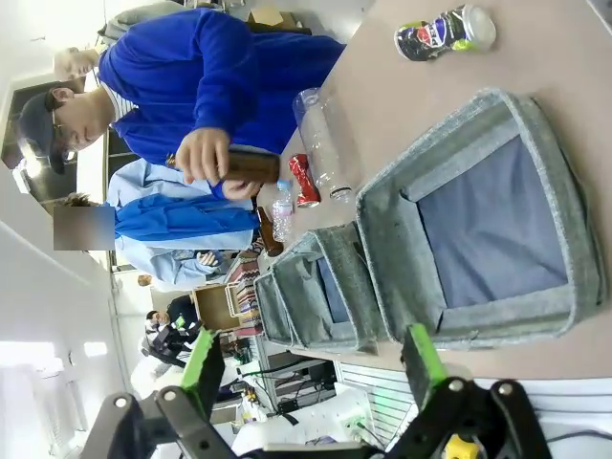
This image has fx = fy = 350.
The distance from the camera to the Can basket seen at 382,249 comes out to 48.8 centimeters.
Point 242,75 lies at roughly 61.1 centimeters from the camera.
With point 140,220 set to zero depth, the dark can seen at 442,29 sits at -93.3 centimeters.
